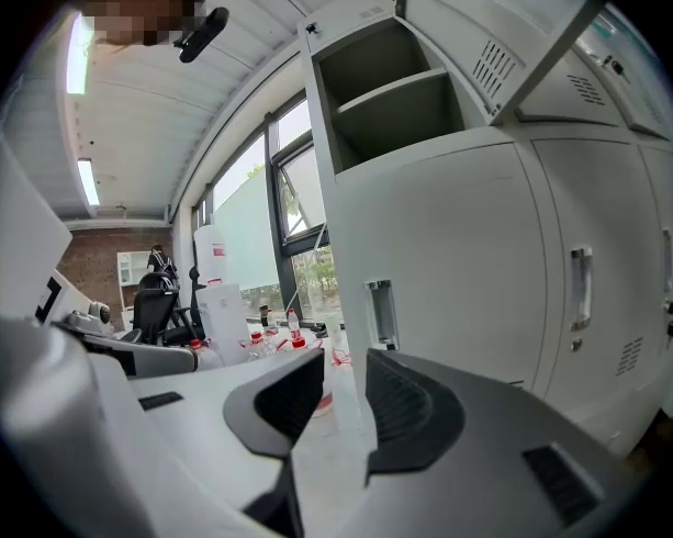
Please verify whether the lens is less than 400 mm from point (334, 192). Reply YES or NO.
YES
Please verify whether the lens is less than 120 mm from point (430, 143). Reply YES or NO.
NO
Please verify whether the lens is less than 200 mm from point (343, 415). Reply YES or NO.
NO
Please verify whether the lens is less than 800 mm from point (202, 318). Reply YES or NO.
NO
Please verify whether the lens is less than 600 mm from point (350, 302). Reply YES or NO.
YES
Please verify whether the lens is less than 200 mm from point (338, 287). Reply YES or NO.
NO
